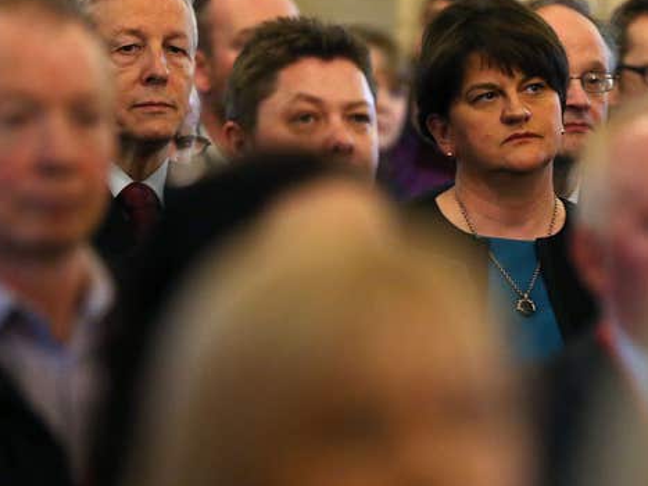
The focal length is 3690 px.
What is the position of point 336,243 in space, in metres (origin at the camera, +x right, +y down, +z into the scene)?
(0.01, 0.00, 2.58)

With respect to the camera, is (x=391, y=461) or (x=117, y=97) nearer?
(x=391, y=461)

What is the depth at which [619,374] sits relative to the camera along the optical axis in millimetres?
4897

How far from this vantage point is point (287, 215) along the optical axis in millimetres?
2750

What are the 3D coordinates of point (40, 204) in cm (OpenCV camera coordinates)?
(-35, -5, 454)

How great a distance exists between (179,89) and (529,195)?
31.8 inches

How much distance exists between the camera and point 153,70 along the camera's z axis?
7.95 meters

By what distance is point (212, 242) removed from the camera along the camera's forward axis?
3.93m

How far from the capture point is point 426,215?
26.6 feet

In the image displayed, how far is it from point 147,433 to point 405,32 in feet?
42.8

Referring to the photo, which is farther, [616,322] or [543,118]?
[543,118]

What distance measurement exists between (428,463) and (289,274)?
157 mm

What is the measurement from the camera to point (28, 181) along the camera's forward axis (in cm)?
454

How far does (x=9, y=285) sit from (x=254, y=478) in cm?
221

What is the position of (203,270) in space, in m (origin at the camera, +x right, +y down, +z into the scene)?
(-0.10, 0.02, 3.06)

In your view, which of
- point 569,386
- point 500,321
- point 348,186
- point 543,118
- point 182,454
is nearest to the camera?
point 182,454

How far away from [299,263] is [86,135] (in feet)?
6.95

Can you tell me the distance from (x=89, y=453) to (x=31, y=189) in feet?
1.53

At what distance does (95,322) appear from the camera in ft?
14.9

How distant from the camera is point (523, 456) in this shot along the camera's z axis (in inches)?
107

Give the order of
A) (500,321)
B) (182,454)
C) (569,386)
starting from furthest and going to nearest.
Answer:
(500,321) > (569,386) > (182,454)

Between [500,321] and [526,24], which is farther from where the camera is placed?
[526,24]

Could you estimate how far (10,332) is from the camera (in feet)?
15.0
